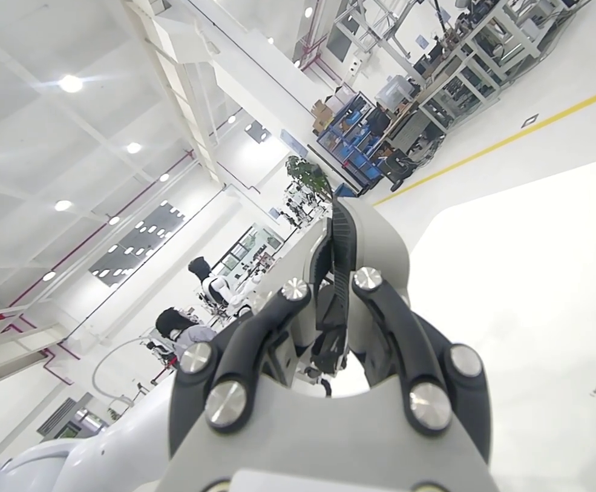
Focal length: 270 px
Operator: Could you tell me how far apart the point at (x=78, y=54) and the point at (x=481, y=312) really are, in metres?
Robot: 5.37 m
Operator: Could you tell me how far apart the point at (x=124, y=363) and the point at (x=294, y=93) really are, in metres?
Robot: 6.18 m
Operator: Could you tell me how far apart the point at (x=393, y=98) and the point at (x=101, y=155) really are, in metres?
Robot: 5.37 m
